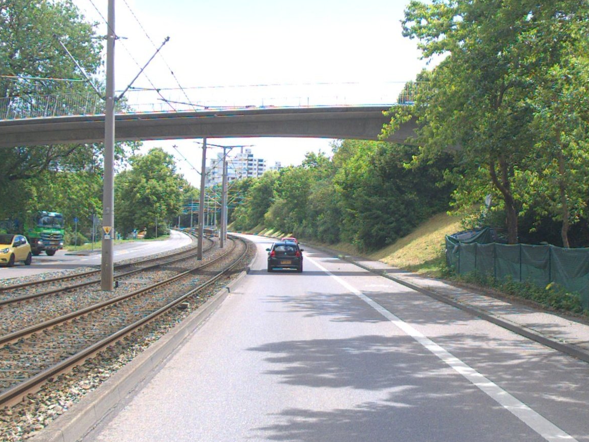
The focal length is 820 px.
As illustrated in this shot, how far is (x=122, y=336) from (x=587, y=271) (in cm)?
942

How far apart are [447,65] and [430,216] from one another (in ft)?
117

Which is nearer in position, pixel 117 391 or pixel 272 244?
pixel 117 391

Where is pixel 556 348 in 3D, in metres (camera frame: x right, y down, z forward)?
(4.07, 1.88, 12.54)

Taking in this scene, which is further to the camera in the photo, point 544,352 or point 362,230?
point 362,230

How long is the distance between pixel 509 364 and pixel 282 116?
30.2m

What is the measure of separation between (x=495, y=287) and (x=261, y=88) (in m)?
20.0

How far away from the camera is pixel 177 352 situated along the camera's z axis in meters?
11.9

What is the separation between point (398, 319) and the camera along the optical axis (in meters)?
17.3

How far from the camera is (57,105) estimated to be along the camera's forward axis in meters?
48.9

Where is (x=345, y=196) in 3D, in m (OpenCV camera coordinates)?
(4.31, -2.01, 69.06)

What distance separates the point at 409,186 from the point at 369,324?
42.7m

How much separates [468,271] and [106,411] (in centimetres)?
2241

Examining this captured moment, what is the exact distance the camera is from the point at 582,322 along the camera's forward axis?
15.3 m

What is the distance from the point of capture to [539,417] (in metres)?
7.43

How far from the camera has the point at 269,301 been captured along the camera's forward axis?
22.3m

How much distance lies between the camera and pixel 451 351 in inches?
480

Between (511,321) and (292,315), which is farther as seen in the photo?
(292,315)

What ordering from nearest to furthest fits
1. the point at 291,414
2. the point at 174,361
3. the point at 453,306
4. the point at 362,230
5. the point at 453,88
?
the point at 291,414 → the point at 174,361 → the point at 453,306 → the point at 453,88 → the point at 362,230

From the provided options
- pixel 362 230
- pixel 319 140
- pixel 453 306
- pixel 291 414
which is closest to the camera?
pixel 291 414

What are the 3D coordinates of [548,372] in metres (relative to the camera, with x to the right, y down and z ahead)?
(3.21, 1.83, 10.22)

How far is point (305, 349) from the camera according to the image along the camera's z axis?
12352mm

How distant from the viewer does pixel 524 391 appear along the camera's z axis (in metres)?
8.78
